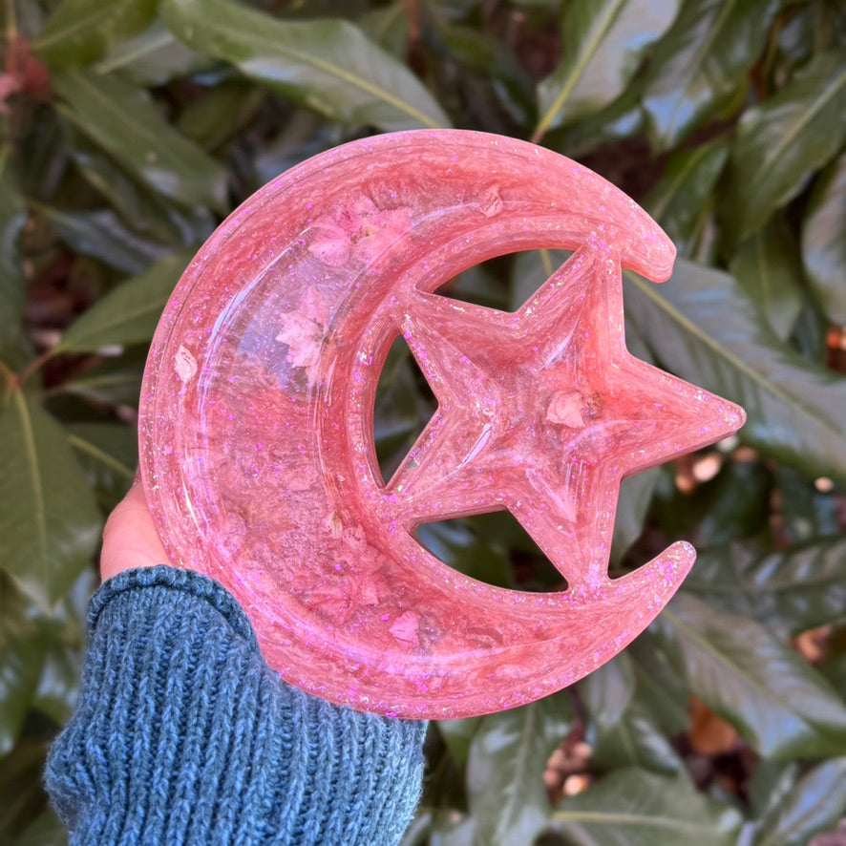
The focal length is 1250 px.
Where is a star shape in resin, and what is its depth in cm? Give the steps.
Pixel: (545, 412)
Endpoints: (391, 478), (737, 407)
Apparent size = sqrt((737 - 391)**2 + (478 - 407)**2) = 353 px
Physical size ~ 10.5 cm
Distance = focal length * physical size / apparent size = 1250 * 10.5 / 353 = 37.2 cm
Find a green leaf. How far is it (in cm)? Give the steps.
Pixel: (140, 138)
Endpoints: (56, 74), (226, 203)
Apparent size = sqrt((226 - 56)**2 + (203 - 74)**2) = 213 px
Physical size ~ 8.2 cm
Distance = focal length * physical size / apparent size = 1250 * 8.2 / 213 = 48.1 cm
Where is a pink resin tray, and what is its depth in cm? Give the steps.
Pixel: (479, 450)
Endpoints: (408, 135), (422, 717)
Apparent size = sqrt((422 - 408)**2 + (717 - 135)**2) = 582 px
Physical size ~ 17.1 cm
Distance = focal length * physical size / apparent size = 1250 * 17.1 / 582 = 36.7 cm
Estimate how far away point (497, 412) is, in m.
0.380
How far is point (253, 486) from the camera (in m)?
0.370
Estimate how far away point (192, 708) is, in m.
0.321
